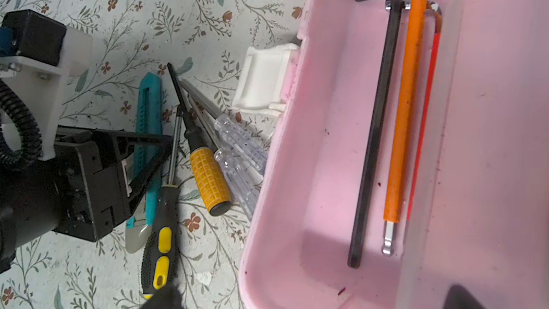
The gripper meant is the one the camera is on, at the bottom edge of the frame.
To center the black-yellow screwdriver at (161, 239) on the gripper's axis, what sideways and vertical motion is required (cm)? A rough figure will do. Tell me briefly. Go 12 cm to the left and 14 cm down.
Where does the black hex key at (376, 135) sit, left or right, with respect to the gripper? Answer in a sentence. To reach the black hex key at (376, 135), the hand has to go right.
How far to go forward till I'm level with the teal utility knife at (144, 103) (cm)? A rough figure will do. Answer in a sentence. Along where the gripper points, the separation between its tips and the teal utility knife at (144, 103) is 25 cm.
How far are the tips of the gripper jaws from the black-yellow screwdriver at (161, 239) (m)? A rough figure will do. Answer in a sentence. The black-yellow screwdriver at (161, 239) is located 0.24 m from the end effector's fingertips.
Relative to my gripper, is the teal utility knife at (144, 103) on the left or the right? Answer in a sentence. Relative to my fingers, the teal utility knife at (144, 103) is on my left.
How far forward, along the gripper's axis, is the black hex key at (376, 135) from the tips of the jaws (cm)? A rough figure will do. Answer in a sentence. To be level with the black hex key at (376, 135), the gripper must still advance 16 cm.
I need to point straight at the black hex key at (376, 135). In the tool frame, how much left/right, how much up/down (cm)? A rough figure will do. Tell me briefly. Move 5 cm to the right and 5 cm down.
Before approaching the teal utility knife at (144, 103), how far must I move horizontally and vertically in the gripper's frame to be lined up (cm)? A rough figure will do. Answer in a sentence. It's 16 cm to the left and 7 cm down in the gripper's frame.
